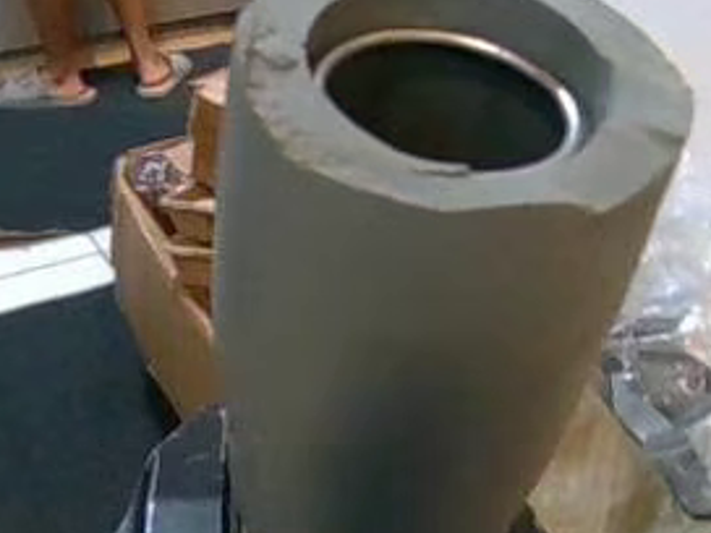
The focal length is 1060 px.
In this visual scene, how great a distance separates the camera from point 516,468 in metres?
0.07

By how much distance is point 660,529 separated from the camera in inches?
29.45

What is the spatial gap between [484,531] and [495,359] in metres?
0.01

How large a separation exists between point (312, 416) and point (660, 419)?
0.81 m

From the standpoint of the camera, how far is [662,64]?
72 millimetres

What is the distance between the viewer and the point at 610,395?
857 millimetres

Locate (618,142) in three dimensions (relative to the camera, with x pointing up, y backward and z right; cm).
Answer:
(0.7, -6.2, 1.5)

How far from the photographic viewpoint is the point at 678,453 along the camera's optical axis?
0.79 meters

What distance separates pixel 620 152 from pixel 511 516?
0.03 m

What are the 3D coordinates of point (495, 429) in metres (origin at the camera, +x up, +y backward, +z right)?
(-0.010, -0.064, 0.008)

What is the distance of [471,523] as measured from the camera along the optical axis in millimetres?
67

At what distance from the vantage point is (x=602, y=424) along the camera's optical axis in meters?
0.81

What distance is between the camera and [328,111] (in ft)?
0.20

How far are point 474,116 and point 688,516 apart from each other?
2.413 ft

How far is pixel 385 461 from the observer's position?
0.205 feet

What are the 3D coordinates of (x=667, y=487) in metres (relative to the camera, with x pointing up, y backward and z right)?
(-0.157, -0.779, 0.219)
